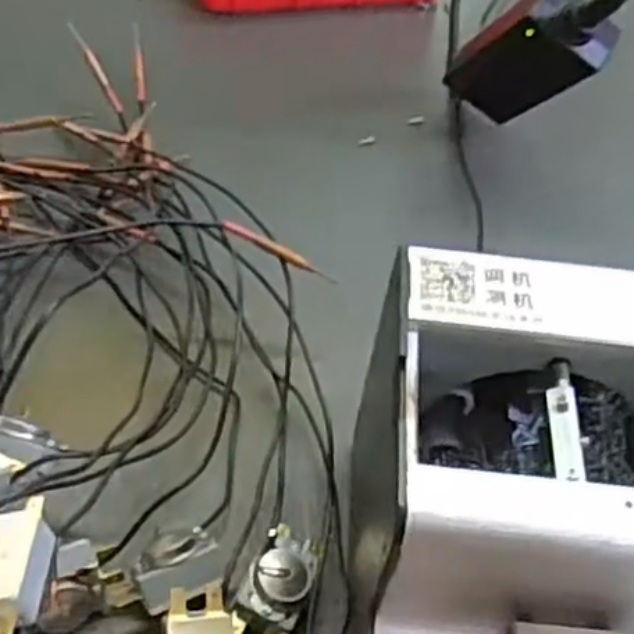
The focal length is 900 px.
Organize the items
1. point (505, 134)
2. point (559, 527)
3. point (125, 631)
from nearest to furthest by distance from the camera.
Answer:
point (559, 527) → point (125, 631) → point (505, 134)

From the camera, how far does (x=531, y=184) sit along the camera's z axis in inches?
25.34

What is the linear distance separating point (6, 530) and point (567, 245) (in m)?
0.417

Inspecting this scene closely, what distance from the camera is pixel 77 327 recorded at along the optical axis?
496mm

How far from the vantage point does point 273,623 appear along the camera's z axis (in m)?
0.379

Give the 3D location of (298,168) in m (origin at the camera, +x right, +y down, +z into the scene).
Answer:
(-0.013, -0.098, 0.601)

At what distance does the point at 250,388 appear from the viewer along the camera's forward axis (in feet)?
1.597

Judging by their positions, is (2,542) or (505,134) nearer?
(2,542)

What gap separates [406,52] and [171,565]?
47.4cm

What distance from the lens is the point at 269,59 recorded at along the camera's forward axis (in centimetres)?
70.2

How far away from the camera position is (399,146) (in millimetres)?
607

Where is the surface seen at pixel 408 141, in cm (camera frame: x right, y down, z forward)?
(6.0, -11.7, 60.9)

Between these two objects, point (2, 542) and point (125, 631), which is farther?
point (125, 631)

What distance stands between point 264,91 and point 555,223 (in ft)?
0.807

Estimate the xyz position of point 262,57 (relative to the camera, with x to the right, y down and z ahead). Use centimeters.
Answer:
(-4.3, -19.8, 70.1)

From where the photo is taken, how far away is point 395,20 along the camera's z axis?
707mm

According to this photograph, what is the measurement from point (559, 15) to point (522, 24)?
2.3cm

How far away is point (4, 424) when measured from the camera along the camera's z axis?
0.376m

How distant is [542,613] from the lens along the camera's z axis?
1.060ft

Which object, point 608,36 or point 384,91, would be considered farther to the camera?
point 384,91

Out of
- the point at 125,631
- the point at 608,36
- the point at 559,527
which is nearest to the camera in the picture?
the point at 559,527

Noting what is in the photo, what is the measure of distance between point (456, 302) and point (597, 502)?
8.8 cm

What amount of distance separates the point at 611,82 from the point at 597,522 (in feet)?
1.597
